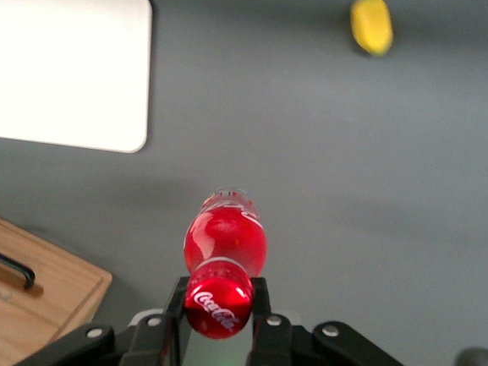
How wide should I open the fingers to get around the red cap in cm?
2.5
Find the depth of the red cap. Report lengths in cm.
12.0
